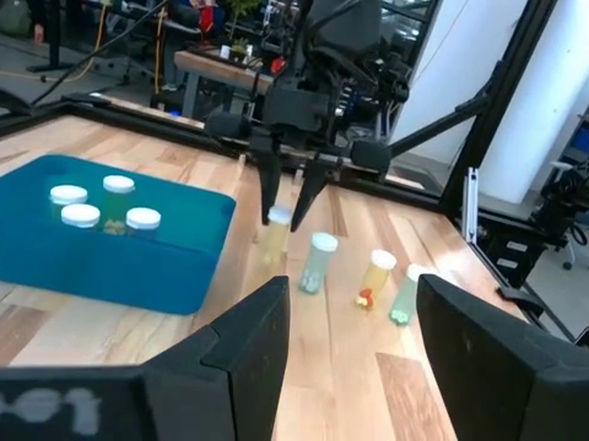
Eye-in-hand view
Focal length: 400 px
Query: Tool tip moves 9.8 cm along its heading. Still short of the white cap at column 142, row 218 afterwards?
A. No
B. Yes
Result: B. Yes
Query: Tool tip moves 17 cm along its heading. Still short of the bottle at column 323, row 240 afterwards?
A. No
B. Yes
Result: B. Yes
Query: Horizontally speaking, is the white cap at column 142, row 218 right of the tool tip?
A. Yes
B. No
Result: B. No
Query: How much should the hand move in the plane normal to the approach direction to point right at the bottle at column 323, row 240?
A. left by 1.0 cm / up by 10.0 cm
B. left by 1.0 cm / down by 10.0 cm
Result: B. left by 1.0 cm / down by 10.0 cm
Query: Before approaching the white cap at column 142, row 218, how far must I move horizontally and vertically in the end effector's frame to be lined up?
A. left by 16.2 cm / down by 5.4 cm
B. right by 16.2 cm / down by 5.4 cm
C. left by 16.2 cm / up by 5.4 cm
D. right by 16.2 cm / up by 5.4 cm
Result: A. left by 16.2 cm / down by 5.4 cm
